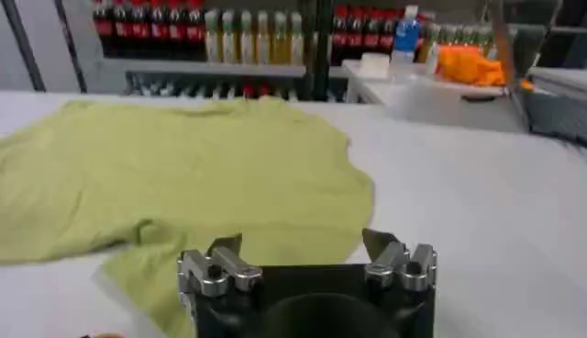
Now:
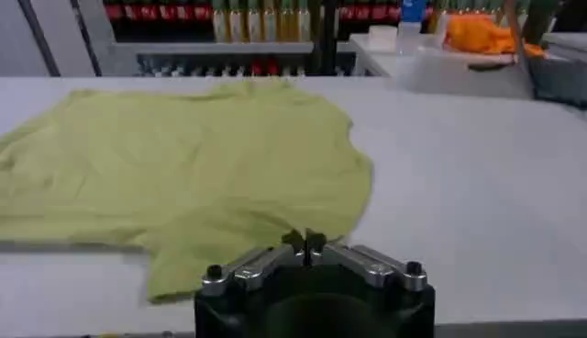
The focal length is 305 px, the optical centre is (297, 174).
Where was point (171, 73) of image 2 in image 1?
[160, 92]
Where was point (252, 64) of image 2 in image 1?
[243, 86]
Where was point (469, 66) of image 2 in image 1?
[462, 97]
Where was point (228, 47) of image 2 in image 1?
[221, 67]
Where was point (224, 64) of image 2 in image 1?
[215, 84]
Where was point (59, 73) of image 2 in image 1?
[43, 87]
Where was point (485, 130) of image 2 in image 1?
[485, 165]
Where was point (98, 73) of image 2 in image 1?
[84, 89]
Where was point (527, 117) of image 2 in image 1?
[525, 151]
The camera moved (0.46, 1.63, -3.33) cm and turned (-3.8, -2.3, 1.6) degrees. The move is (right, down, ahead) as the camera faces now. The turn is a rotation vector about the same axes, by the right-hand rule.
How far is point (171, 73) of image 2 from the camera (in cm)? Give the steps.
Match in image 1: (160, 92)
Lens distortion: small
Without the rotation = (160, 92) rotated by (3.8, 2.3, -1.6) degrees = (169, 75)
Disparity in x = 169 − 171 = -2 px, too small to triangulate
Depth by eye ≈ 138.1 cm
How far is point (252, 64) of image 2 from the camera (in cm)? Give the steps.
Match in image 1: (243, 86)
Lens distortion: small
Without the rotation = (243, 86) rotated by (3.8, 2.3, -1.6) degrees = (252, 66)
Disparity in y = 66 − 64 = 2 px, too small to triangulate
Depth by eye ≈ 146.4 cm
